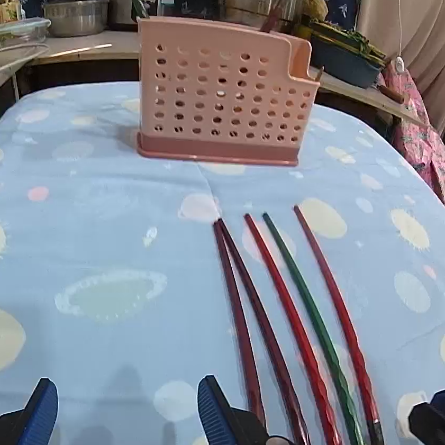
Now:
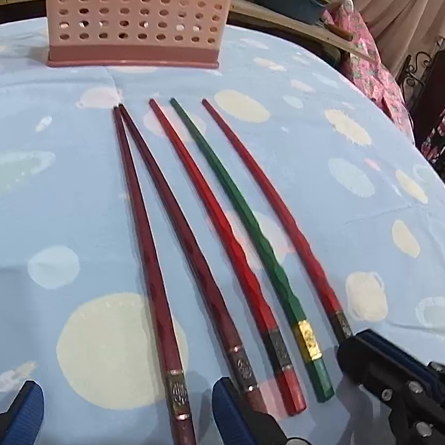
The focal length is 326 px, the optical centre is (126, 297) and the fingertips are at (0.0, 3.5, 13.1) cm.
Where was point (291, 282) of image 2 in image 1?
[357, 413]
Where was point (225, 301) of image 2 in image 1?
[308, 433]
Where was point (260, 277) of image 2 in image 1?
[335, 409]
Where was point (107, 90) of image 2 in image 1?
[205, 198]
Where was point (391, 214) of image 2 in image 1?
[442, 326]
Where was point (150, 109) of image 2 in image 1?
[246, 226]
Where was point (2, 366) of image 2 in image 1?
out of view
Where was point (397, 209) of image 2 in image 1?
out of view
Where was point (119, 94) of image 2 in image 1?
[216, 204]
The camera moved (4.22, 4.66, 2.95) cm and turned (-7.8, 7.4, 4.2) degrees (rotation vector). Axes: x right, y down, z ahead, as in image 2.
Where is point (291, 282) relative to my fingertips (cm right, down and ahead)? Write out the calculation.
Match in image 1: (357, 413)
Lens distortion: too large to triangulate
Estimated depth ≈ 15.6 cm
Right of the camera ≈ 8.7 cm
Down from the camera ≈ -0.8 cm
Offset = (right, down, depth) - fingertips = (8.7, -0.8, 15.6) - (0.0, 3.5, 13.1) = (8.7, -4.3, 2.5) cm
If I closed now, would that point be between the fingertips? no
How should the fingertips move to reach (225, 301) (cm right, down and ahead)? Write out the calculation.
Match in image 1: (308, 433)
Lens distortion: too large to triangulate
Estimated depth ≈ 14.8 cm
Right of the camera = (x - centre x) * depth / focal length = (225 - 126) * 14.8 / 326 = 4.5 cm
Down from the camera = (y - centre y) * depth / focal length = (301 - 297) * 14.8 / 326 = 0.2 cm
Offset = (right, down, depth) - fingertips = (4.5, 0.2, 14.8) - (0.0, 3.5, 13.1) = (4.5, -3.3, 1.7) cm
If I closed now, would that point be between the fingertips? no
